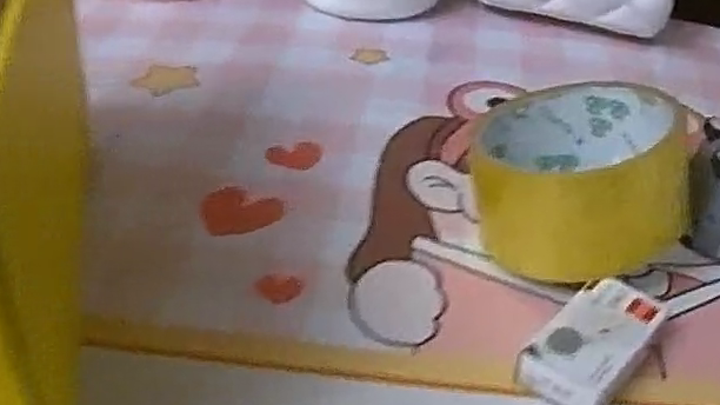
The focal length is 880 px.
Assuming grippers parked at each side edge of the image and the closer one picks things up, will the right gripper pick up the yellow tape roll?
yes
Which of the image's two halves, right or left, should you print if you want the yellow tape roll in the print?
right
If you read the photo like a line of English text, does the small white carton at 592,345 come after or before the middle?
after
